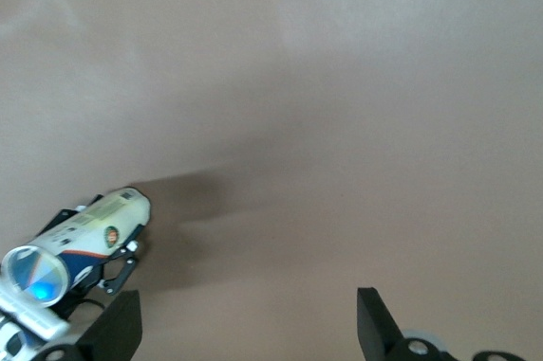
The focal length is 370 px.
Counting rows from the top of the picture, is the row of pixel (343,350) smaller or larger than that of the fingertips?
larger
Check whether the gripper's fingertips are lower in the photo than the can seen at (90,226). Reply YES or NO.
YES
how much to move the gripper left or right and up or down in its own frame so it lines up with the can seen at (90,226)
left 21.4 centimeters, down 5.5 centimeters
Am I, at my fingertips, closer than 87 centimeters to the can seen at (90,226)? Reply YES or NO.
YES
